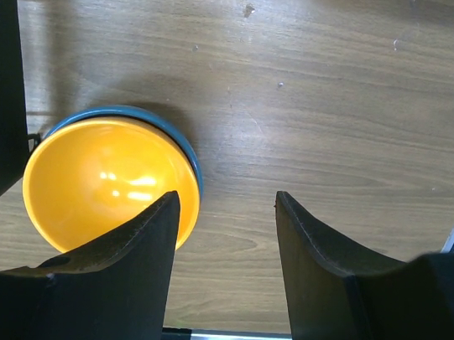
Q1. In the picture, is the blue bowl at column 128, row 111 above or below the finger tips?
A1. Above.

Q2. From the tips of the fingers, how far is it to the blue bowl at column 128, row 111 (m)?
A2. About 0.105 m.

